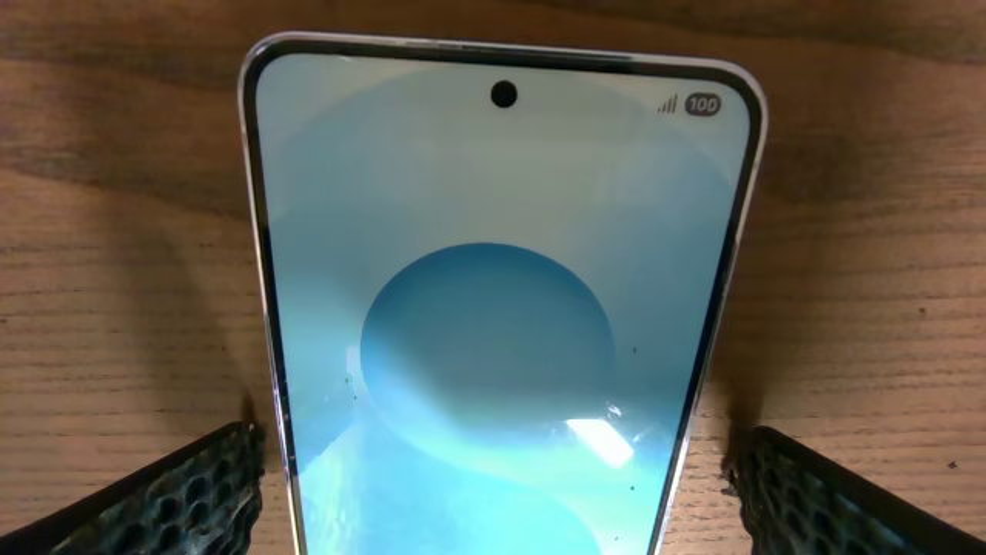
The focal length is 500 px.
(1) How big is the gap between the gripper tips and the phone located at (x=501, y=187) (centimeters)?
Solution: 5.2 centimetres
